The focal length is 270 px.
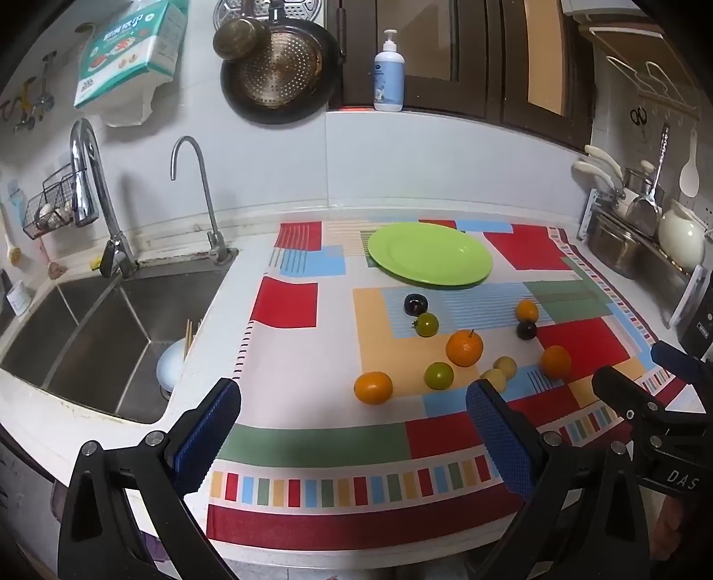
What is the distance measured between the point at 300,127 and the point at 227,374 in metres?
0.443

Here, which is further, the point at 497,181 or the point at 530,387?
the point at 497,181

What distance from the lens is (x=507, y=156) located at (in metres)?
0.478

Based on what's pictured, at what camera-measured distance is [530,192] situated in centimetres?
53.1

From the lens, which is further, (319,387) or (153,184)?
(153,184)

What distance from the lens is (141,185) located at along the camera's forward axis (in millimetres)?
451

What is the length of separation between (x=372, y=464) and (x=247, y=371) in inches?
6.10

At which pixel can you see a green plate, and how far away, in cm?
[430, 254], 45.8 cm

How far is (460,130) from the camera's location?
1.470 ft

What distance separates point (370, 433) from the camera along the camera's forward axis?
22.3 centimetres

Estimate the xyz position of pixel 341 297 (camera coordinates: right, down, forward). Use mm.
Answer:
(-16, -7, 374)

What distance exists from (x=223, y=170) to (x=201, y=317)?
31.7cm

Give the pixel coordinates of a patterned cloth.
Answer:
(312,442)

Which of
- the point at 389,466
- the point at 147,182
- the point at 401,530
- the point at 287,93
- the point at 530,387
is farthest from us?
the point at 147,182

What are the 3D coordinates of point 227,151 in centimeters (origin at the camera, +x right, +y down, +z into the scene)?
(-25.1, -30.2, 44.7)

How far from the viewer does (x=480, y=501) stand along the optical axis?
163 millimetres

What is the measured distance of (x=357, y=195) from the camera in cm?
53.4

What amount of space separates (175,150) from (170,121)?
23.0 centimetres

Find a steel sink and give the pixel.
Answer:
(89, 330)

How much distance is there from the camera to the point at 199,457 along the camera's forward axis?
67 millimetres
